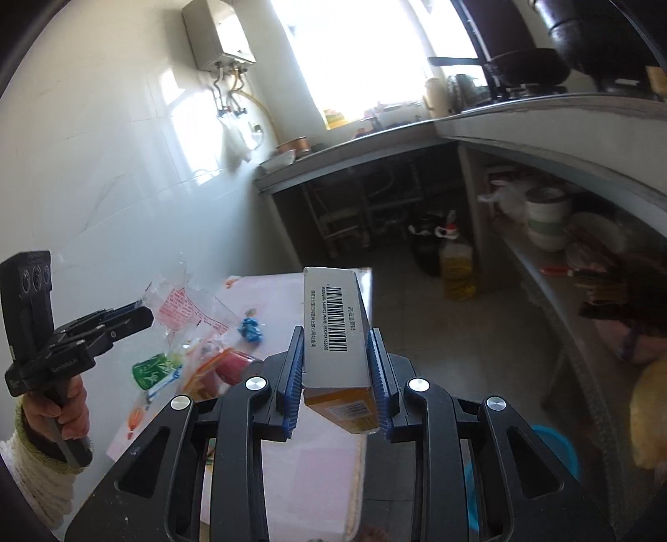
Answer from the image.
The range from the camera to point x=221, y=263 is 94.9 cm.
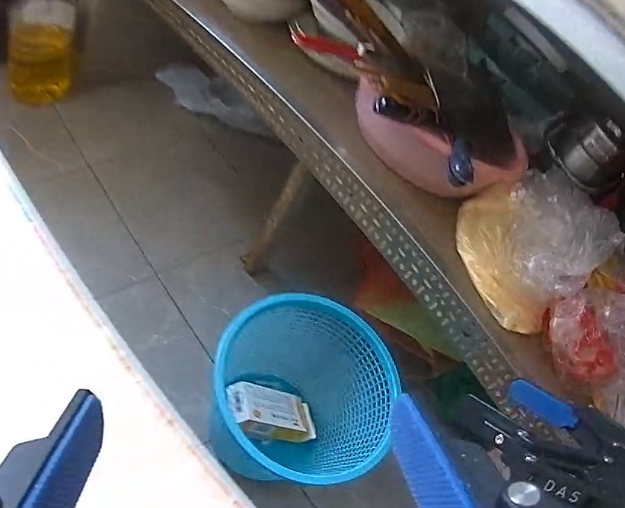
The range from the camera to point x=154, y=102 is 106.7 cm.
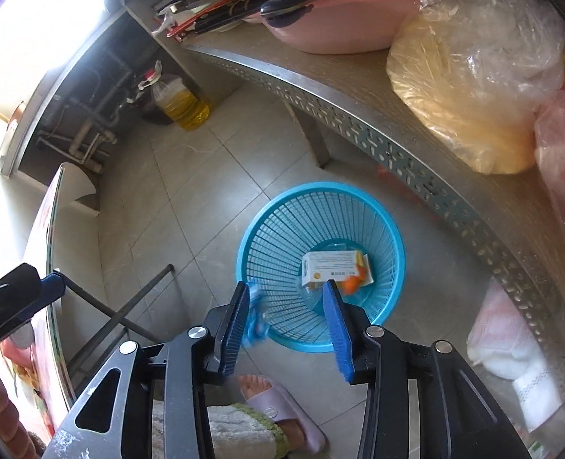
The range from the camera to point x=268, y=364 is 49.3 cm.
